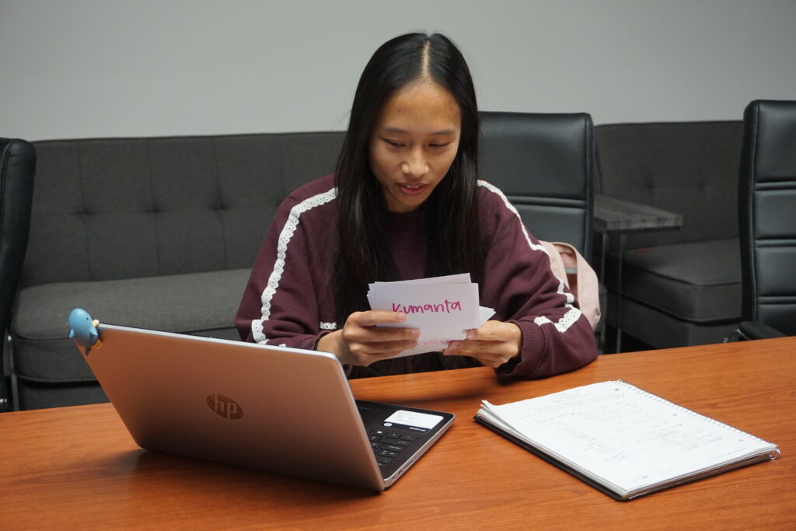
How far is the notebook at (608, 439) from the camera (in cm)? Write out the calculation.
Edge pixels: (475, 416), (778, 455)
Physical size: about 37.5 cm
Apparent size = sqrt((778 - 475)^2 + (455 - 416)^2) = 305 px
Focal length: about 1060 px
Distance from the camera = focal length * physical size / apparent size = 1060 * 37.5 / 305 = 130.3 cm
